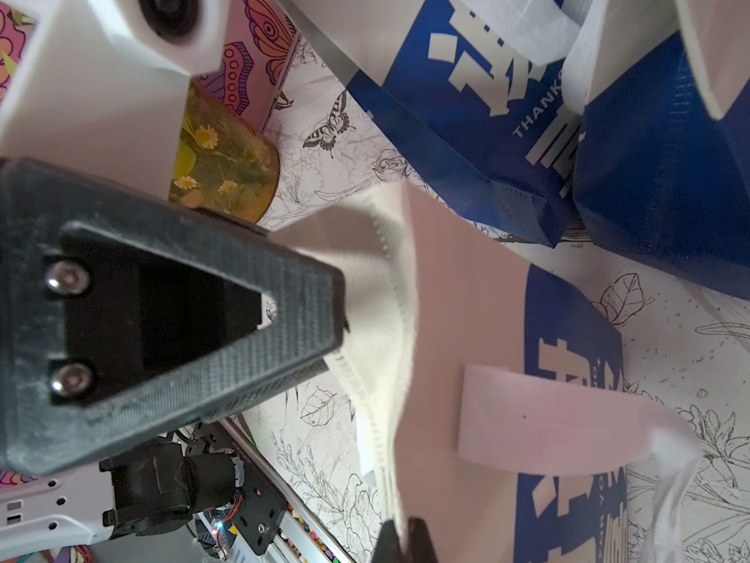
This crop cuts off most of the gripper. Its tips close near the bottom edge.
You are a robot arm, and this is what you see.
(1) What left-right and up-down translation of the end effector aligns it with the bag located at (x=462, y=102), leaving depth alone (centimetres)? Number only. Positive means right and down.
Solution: +3.2, -9.7
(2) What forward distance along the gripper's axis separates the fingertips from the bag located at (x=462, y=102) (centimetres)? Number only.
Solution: 18.4
